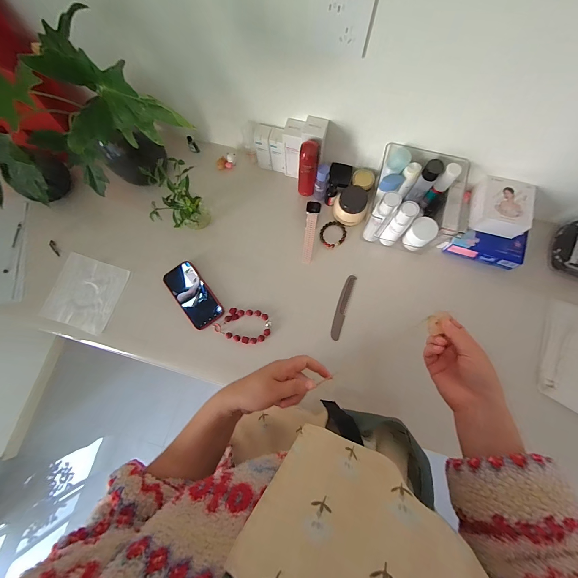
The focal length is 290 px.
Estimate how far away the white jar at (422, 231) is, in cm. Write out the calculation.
Opposite edges: (432, 219), (408, 250)
Real size ≈ 9.4 cm
Apparent size = sqrt((432 - 408)^2 + (250 - 219)^2) = 39 px
Distance = focal length * real size / apparent size = 290 * 9.4 / 39 = 69.9 cm
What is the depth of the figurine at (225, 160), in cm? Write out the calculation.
Opposite edges: (216, 161), (235, 161)
Real size ≈ 5.1 cm
Apparent size = 235 - 216 = 19 px
Distance = focal length * real size / apparent size = 290 * 5.1 / 19 = 77.8 cm
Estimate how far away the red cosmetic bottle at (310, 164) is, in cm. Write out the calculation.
Opposite edges: (310, 139), (306, 196)
Real size ≈ 13.6 cm
Apparent size = sqrt((310 - 306)^2 + (196 - 139)^2) = 57 px
Distance = focal length * real size / apparent size = 290 * 13.6 / 57 = 69.2 cm
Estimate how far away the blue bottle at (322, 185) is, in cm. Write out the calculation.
Opposite edges: (324, 163), (317, 201)
Real size ≈ 9.3 cm
Apparent size = sqrt((324 - 317)^2 + (201 - 163)^2) = 39 px
Distance = focal length * real size / apparent size = 290 * 9.3 / 39 = 69.2 cm
